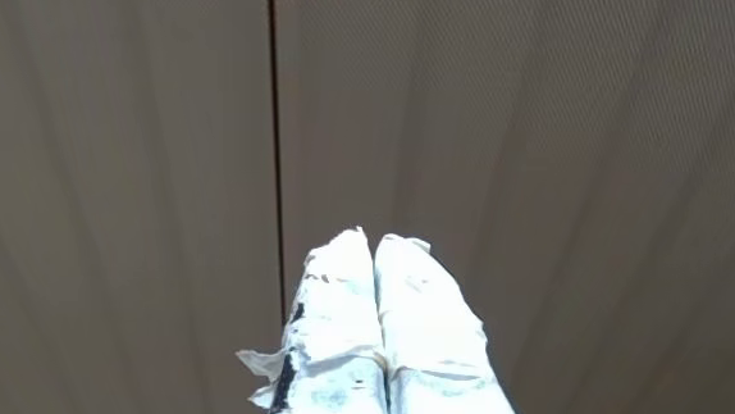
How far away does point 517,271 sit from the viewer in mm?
463

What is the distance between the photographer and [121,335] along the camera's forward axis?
491mm

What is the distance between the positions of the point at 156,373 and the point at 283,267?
0.143 metres

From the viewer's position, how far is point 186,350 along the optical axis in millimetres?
507

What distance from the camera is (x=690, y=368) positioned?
1.842 feet

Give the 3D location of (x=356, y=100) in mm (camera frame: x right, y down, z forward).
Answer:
(-5, -44, 363)

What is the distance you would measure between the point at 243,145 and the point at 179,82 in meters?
0.044

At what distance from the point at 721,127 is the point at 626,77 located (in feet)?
0.195

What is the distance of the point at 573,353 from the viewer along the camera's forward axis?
21.14 inches

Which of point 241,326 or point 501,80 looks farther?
point 241,326

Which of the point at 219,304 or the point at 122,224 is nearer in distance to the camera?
the point at 122,224

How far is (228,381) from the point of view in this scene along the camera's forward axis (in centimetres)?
54.2

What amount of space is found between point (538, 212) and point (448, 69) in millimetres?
107

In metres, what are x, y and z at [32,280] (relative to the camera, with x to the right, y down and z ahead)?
(-0.184, 0.040, 0.444)

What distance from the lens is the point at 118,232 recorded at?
41.8 centimetres

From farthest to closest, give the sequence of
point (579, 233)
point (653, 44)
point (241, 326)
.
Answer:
1. point (241, 326)
2. point (579, 233)
3. point (653, 44)

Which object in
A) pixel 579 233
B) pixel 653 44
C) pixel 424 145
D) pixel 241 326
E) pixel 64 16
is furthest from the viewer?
pixel 241 326

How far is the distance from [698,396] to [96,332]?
41.3cm

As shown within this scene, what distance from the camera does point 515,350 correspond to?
0.530 m

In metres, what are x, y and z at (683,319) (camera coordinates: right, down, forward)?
(0.189, 0.069, 0.512)

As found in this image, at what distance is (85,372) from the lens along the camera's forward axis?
52.1 centimetres

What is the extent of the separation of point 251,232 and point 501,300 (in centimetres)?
15.4

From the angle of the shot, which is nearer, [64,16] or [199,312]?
[64,16]
